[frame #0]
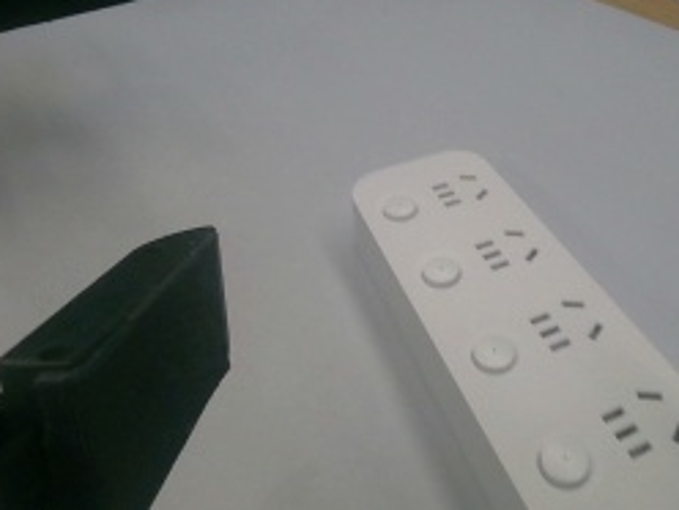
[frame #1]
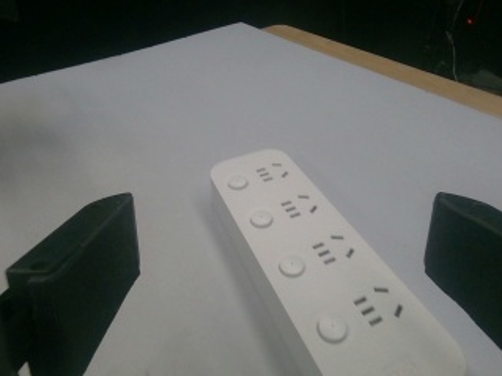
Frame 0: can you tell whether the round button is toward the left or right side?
right
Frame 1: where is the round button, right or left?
right
